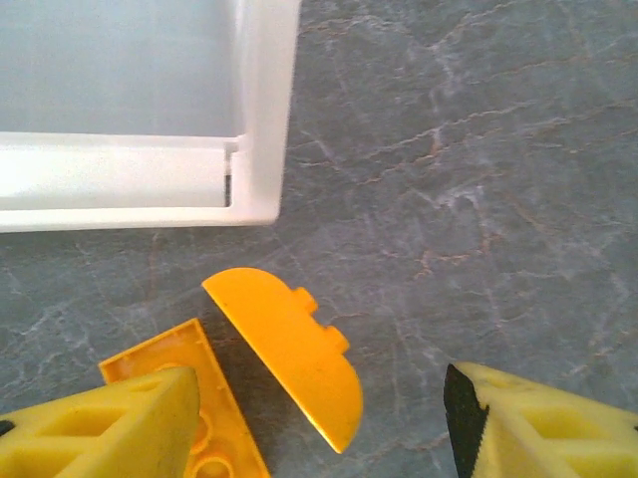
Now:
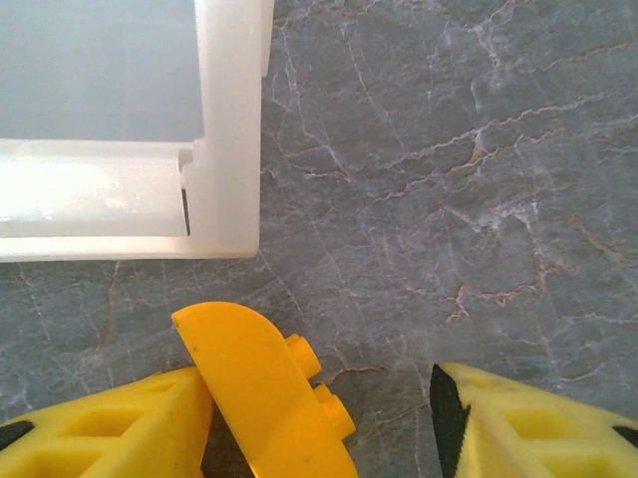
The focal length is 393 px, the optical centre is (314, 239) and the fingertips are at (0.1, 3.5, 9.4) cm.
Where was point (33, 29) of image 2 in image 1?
[75, 43]
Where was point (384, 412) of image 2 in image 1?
[369, 348]
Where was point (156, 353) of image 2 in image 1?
[189, 306]
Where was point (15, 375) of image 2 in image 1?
[78, 325]
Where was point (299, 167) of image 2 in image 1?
[297, 158]
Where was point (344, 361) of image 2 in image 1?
[337, 309]
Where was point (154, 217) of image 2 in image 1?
[199, 193]
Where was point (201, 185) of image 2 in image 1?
[242, 169]
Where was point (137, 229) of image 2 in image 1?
[185, 202]
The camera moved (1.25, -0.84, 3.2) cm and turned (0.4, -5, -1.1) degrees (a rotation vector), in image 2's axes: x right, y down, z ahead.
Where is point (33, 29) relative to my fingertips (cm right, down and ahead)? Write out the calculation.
Match in image 1: (75, 43)
Lens distortion: small
Corrected for the turn = (75, 43) rotated by (-0.4, 5, 1.1) degrees = (124, 51)
Disparity in x = 124 - 33 = 91 px
Pixels from centre = 124 - 314 = -190 px
Depth = (focal length × move right - pixels from centre × move ahead) / disparity = (393 × 1.25 - (-190) × 3.2) / 91 = (491.25 - (-608)) / 91 = 1099.25 / 91 = 12.1 cm
Right of the camera = (x - centre x) × depth / focal length = (33 - 314) × 12.1 / 393 = -8.7 cm
Down from the camera = (y - centre y) × depth / focal length = (29 - 239) × 12.1 / 393 = -6.5 cm
Offset = (right, down, depth) - fingertips = (-8.7, -6.5, 12.1) - (0.1, 3.5, 9.4) = (-8.8, -10.0, 2.7) cm
Between the fingers? no
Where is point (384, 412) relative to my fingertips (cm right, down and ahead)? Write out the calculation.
Match in image 1: (369, 348)
Lens distortion: small
Corrected for the turn = (369, 348) rotated by (-0.4, 5, 1.1) degrees = (402, 354)
Disparity in y = 354 - 412 = -58 px
Pixels from centre = 354 - 239 = 115 px
Depth = (focal length × move down - pixels from centre × move ahead) / disparity = (393 × (-0.84) - 115 × 3.2) / (-58) = (-330.12 - 368) / (-58) = -698.12 / (-58) = 12.0 cm
Right of the camera = (x - centre x) × depth / focal length = (384 - 314) × 12.0 / 393 = 2.1 cm
Down from the camera = (y - centre y) × depth / focal length = (412 - 239) × 12.0 / 393 = 5.3 cm
Offset = (right, down, depth) - fingertips = (2.1, 5.3, 12.0) - (0.1, 3.5, 9.4) = (2.0, 1.8, 2.6) cm
Between the fingers? no
